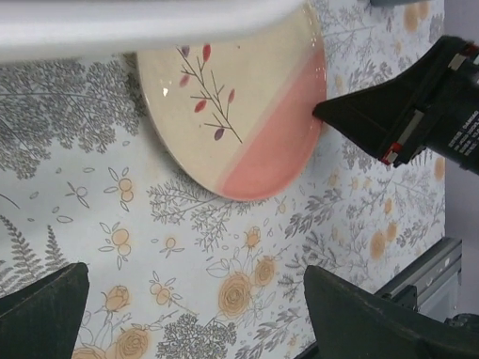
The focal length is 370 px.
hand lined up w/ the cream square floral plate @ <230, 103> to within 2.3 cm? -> No.
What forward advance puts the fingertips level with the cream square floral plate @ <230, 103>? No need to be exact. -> Roughly 19 cm ahead of the tips.
